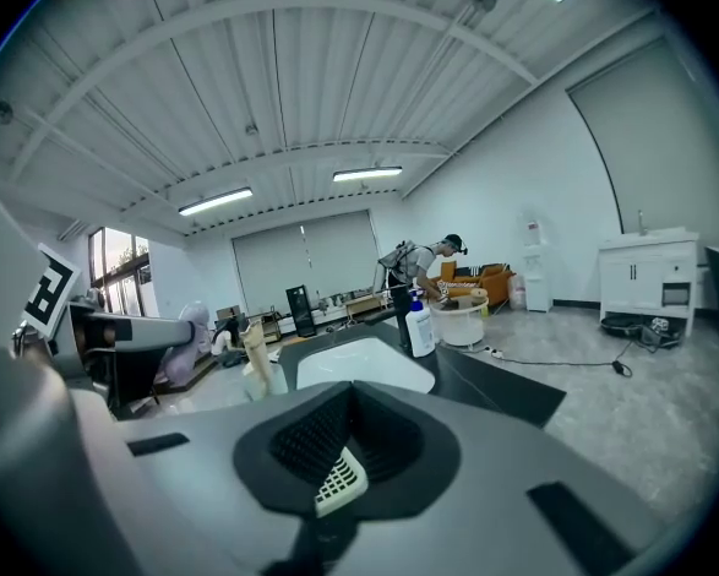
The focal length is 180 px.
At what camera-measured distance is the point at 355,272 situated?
4.297 meters

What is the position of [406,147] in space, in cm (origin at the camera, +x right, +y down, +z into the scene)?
(74.2, -220.0, 246.7)

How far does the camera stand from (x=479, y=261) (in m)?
2.867

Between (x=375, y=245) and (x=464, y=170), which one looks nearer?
(x=464, y=170)

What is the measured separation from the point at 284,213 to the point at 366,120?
2.676 meters

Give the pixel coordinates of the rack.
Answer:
[341,476]

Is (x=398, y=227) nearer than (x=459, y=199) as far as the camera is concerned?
No

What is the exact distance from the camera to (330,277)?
13.629ft

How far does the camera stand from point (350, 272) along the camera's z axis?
14.013 ft

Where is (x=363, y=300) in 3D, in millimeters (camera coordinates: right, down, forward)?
(81, 279, 3982)

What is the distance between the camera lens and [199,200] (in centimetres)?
224.6

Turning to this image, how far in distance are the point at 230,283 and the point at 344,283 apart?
2.562 meters

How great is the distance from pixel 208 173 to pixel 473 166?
12.925 ft

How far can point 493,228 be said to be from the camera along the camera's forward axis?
2461 millimetres

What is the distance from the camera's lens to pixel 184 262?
3.185 m

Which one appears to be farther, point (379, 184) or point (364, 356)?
point (379, 184)

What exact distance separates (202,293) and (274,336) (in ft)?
6.383

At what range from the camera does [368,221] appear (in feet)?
14.231
